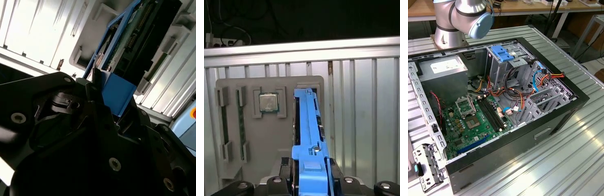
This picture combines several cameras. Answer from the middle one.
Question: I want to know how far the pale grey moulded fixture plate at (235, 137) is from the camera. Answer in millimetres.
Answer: Roughly 400 mm.

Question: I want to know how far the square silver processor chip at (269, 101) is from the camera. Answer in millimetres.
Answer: Roughly 375 mm.

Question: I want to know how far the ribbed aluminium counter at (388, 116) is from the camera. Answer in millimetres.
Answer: Roughly 380 mm.

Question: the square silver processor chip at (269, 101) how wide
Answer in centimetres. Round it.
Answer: About 4 cm, judging by the image.

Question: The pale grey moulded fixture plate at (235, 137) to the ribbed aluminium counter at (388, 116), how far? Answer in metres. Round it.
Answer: roughly 0.30 m

